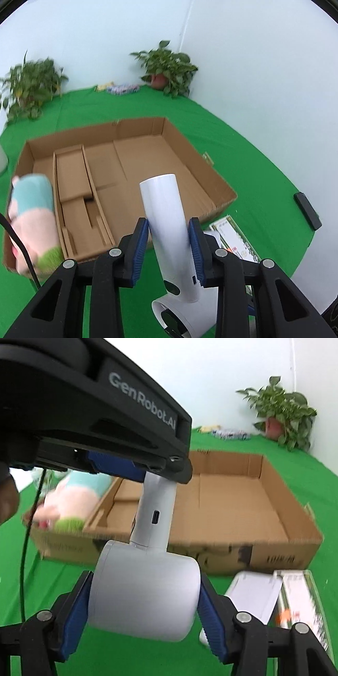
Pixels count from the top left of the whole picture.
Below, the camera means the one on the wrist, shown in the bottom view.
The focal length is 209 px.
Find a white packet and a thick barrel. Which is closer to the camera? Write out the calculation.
White packet: at (254, 593), depth ≈ 18.4 cm
Thick barrel: at (145, 593), depth ≈ 10.1 cm
Compare the depths: 10.1 < 18.4
Closer to the camera: thick barrel
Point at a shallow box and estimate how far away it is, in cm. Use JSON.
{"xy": [291, 542], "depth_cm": 18.6}
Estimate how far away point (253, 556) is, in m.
0.208
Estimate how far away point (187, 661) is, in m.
0.168
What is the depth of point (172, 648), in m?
0.183
